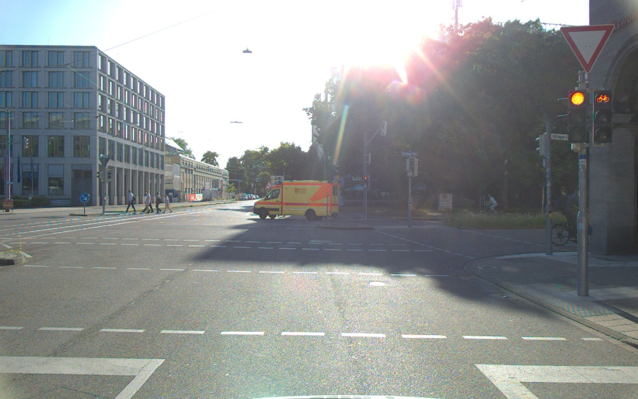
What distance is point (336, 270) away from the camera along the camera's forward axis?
11801 millimetres

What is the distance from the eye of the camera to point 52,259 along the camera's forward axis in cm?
1242

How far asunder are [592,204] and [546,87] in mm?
32011

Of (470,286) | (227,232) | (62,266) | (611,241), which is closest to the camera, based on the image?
(470,286)

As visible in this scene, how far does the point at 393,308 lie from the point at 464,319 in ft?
3.48

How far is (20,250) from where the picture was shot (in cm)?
1411

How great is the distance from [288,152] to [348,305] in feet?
223

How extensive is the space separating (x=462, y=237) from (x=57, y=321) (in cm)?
1619

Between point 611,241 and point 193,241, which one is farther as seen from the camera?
point 193,241

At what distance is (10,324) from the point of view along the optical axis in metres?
6.39

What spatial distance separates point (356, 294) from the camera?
8880 millimetres

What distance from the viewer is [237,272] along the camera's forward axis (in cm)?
1102

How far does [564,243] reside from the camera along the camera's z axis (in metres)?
18.2

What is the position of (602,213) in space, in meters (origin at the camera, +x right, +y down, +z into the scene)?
(7.29, 0.42, 14.06)

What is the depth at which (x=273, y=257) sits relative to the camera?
14.1 m

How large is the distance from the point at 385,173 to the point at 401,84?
7.37 metres

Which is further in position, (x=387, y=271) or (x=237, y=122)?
(x=237, y=122)

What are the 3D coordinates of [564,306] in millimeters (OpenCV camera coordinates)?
(3597, 1564, 8028)

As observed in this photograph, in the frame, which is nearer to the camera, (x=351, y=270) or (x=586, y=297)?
(x=586, y=297)

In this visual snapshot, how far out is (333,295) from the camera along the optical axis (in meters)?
8.74

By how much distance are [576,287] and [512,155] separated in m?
35.3

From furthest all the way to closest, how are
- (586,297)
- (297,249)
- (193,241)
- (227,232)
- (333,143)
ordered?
(333,143), (227,232), (193,241), (297,249), (586,297)

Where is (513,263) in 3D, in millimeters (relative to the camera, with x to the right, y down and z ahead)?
(4533, 1528, 12856)
